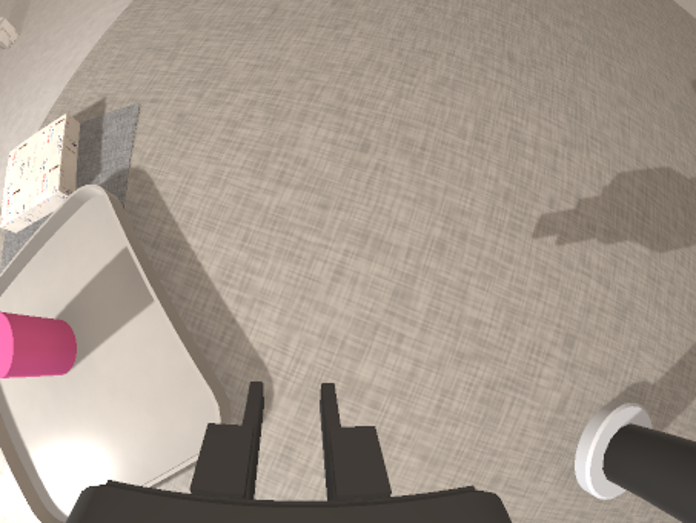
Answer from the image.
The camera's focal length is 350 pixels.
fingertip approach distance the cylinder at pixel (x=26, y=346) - 77 millimetres
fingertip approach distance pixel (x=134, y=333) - 132 millimetres
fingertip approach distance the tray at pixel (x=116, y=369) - 118 millimetres
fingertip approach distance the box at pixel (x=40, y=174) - 213 millimetres
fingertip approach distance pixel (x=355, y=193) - 169 millimetres
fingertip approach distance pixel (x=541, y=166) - 161 millimetres
